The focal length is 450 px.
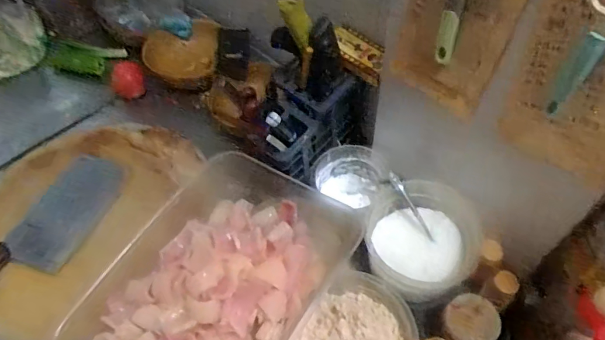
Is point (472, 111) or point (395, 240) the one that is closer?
point (472, 111)

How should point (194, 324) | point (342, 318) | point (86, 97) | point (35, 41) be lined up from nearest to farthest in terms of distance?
point (194, 324) → point (342, 318) → point (86, 97) → point (35, 41)

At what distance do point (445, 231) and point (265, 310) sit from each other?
33.2 cm

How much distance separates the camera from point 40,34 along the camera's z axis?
1.15m

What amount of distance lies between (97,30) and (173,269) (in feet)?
2.48

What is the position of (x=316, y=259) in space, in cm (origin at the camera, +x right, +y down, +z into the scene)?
(2.1, 12.7, 63.3)

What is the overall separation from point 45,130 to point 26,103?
70mm

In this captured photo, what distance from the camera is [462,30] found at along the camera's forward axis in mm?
502

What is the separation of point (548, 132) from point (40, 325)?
80.3cm

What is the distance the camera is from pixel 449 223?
2.401 ft

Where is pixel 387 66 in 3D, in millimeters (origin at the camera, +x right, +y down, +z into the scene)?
(126, -152, 655)

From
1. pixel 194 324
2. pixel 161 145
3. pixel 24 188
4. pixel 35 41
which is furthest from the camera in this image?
pixel 35 41

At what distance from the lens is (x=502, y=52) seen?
0.49 m

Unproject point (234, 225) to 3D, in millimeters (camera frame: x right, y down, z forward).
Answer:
(-93, 77, 634)

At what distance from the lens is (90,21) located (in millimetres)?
1094

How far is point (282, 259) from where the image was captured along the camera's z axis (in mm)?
619

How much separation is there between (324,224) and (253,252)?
0.12m

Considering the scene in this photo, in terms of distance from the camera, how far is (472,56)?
1.705ft

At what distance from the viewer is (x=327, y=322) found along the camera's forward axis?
2.092 ft

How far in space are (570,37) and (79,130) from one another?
85.5 cm

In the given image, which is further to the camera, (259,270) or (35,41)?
(35,41)

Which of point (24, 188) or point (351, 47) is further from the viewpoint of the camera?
point (24, 188)

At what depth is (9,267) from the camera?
70.7 centimetres
